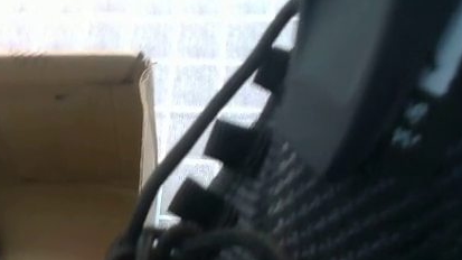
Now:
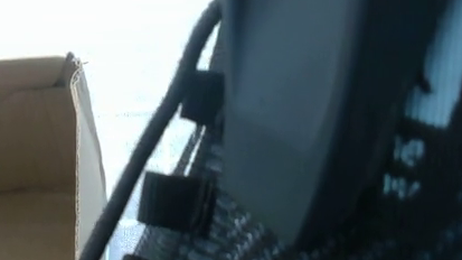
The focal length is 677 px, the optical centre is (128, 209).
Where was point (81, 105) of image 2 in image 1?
[147, 103]
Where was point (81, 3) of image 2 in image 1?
[145, 7]
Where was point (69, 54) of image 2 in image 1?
[140, 53]
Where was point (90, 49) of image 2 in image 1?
[151, 52]
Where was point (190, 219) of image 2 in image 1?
moved
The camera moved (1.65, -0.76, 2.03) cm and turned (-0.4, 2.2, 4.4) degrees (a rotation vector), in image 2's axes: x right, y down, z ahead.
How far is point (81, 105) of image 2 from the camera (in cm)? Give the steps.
Match in image 1: (147, 103)
Lens distortion: small
Corrected for the turn = (147, 103) rotated by (0.4, -2.2, -4.4) degrees = (113, 98)
Shift in x = 113 - 81 = 32 px
Pixels from centre = 113 - 128 = -15 px
Depth = (focal length × move right - pixels from centre × move ahead) / shift = (677 × 1.65 - (-15) × 2.03) / 32 = (1117.05 - (-30.45)) / 32 = 1147.5 / 32 = 35.9 cm
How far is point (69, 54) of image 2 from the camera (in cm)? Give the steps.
Match in image 1: (140, 53)
Lens distortion: small
Corrected for the turn = (140, 53) rotated by (0.4, -2.2, -4.4) degrees = (102, 48)
Shift in x = 102 - 69 = 33 px
Pixels from centre = 102 - 128 = -26 px
Depth = (focal length × move right - pixels from centre × move ahead) / shift = (677 × 1.65 - (-26) × 2.03) / 33 = (1117.05 - (-52.78)) / 33 = 1169.83 / 33 = 35.4 cm
